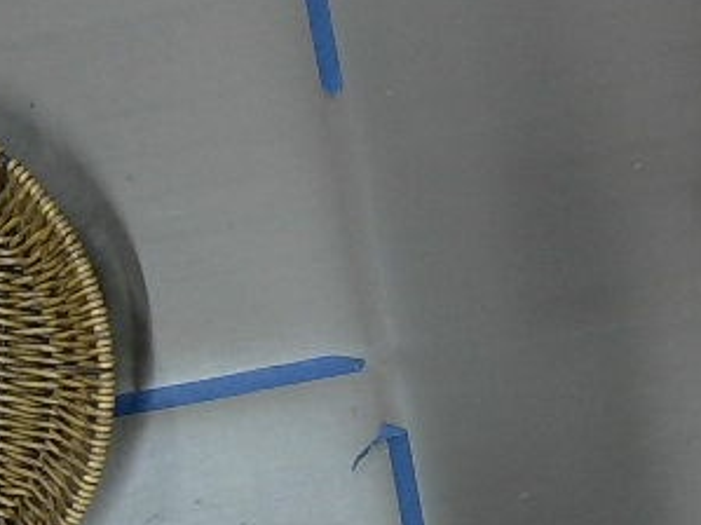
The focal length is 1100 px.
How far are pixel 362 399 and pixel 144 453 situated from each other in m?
0.103

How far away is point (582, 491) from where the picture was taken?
19.16 inches

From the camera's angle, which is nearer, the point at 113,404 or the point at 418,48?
the point at 113,404

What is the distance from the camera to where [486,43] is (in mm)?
491

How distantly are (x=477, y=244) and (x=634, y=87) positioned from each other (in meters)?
0.097

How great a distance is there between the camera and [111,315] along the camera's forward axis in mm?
498

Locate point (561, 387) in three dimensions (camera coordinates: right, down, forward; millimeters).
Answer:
(95, 56, 488)

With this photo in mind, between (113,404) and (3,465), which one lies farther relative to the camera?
(3,465)

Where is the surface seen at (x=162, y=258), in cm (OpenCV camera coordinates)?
(-8.4, -0.1, 49.7)

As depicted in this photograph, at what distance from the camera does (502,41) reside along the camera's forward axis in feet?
1.610

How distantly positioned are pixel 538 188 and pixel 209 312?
0.157 meters

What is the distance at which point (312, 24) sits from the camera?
19.47 inches

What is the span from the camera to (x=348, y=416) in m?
0.492

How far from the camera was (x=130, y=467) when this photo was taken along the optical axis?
49.6 centimetres

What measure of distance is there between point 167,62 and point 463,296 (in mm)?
168

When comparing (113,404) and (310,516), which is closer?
(113,404)

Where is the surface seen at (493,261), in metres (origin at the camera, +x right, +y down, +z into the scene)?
(0.064, 0.000, 0.490)

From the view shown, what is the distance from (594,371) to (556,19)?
156 millimetres

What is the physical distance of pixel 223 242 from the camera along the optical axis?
0.496m

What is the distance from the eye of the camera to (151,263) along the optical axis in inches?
19.58

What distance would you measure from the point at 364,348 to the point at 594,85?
0.154 m
